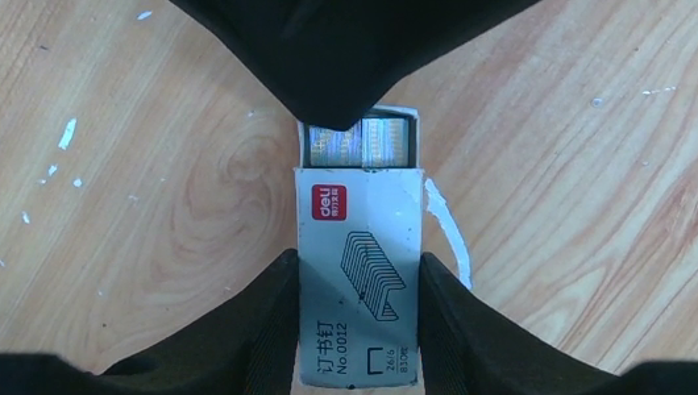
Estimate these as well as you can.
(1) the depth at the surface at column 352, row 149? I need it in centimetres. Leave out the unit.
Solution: 13.6
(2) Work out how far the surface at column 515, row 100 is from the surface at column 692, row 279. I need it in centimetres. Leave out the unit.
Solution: 6.8
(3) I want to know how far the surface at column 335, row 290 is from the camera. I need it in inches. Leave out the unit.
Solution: 5.4
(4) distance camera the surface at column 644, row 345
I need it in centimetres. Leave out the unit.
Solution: 15.3
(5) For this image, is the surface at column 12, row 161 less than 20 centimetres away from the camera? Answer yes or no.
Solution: Yes.
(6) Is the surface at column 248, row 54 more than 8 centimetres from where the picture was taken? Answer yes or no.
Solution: Yes.
